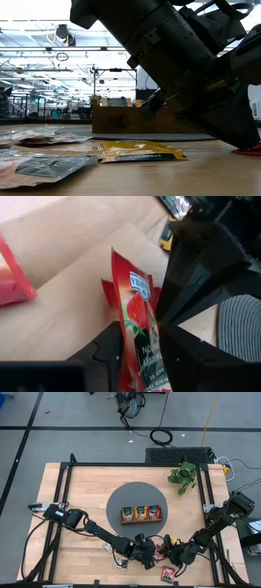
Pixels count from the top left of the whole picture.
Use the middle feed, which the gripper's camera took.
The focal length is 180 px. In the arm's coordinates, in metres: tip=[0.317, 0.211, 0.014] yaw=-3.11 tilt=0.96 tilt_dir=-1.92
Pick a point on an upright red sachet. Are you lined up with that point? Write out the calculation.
Upright red sachet: pixel (139, 326)
Spot straight below the gripper: (135, 327)
Gap right in the image ~ 0.004 m
Gap up in the image ~ 0.002 m
Image right, in the arm's axes = (cos(yaw), sin(yaw)) = (cos(-3.11), sin(-3.11)) = (-1.000, -0.032)
Image up, in the arm's axes = (-sin(yaw), cos(yaw)) = (0.032, -1.000)
Move = gap right * image right + gap up * image up = 0.004 * (-1.000, -0.032) + 0.002 * (0.032, -1.000) = (-0.004, -0.002) m
Target = tip + move = (0.317, 0.211) + (-0.004, -0.002) = (0.313, 0.209) m
Distance to move = sqrt((-0.004)**2 + (-0.002)**2) = 0.004 m
Lined up (within 0.02 m)? 0.004 < 0.02, so yes
